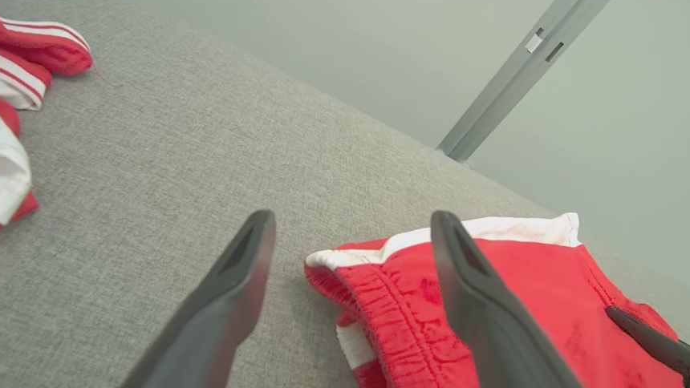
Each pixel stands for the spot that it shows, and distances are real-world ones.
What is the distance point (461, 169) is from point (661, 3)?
0.491 meters

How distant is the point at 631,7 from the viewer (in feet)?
1.978

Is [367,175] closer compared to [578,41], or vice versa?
[367,175]

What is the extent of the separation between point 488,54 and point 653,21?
0.262 meters

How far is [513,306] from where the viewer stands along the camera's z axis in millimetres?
77

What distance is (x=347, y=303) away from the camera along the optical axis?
0.175 meters

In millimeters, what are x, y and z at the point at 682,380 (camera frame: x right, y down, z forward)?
(235, 130, 262)

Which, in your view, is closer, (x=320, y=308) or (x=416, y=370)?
(x=416, y=370)

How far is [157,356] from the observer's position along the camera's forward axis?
0.205 feet

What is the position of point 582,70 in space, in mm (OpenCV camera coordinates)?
(403, -211, 663)

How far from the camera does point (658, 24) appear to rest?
0.616m

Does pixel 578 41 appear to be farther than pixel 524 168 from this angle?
No

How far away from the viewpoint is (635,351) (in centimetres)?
27.5

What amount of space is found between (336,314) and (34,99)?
0.605 ft

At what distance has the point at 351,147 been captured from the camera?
0.315 m

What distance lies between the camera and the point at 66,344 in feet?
0.426

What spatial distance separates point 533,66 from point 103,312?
2.335ft

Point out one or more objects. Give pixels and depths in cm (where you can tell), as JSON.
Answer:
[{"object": "metal post", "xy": [548, 38], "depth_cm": 63.4}, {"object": "waistband", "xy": [403, 342], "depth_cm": 14.8}, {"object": "garment", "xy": [548, 303]}]
